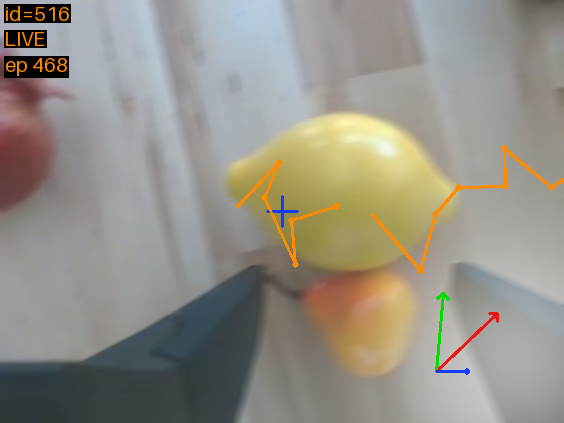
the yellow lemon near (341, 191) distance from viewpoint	10 cm.
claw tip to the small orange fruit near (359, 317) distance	1 cm.
